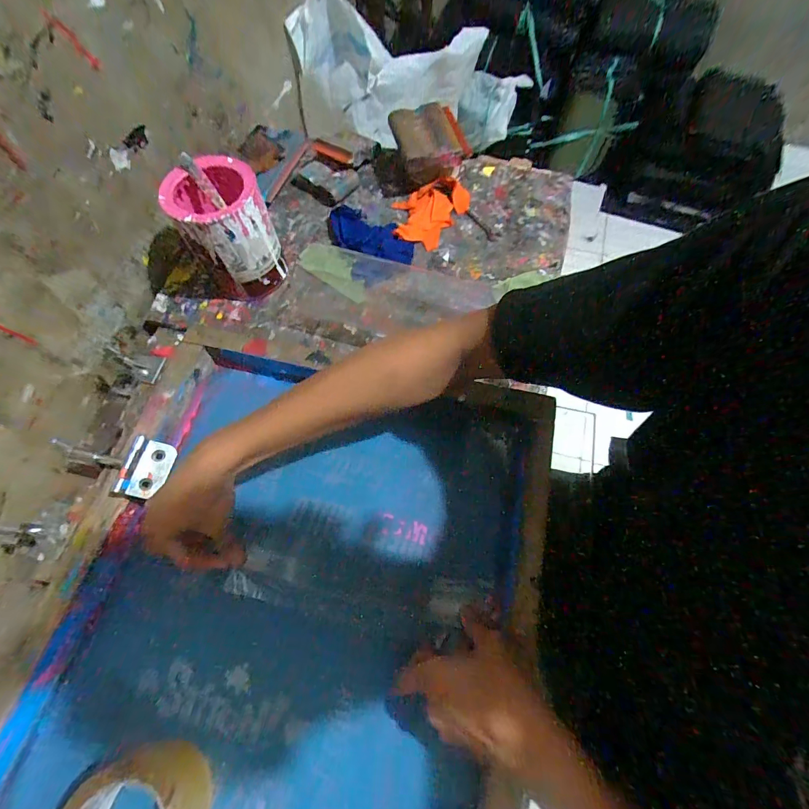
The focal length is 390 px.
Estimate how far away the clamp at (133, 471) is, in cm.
40.9
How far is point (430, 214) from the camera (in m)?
0.60
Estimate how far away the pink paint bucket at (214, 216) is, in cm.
51.0
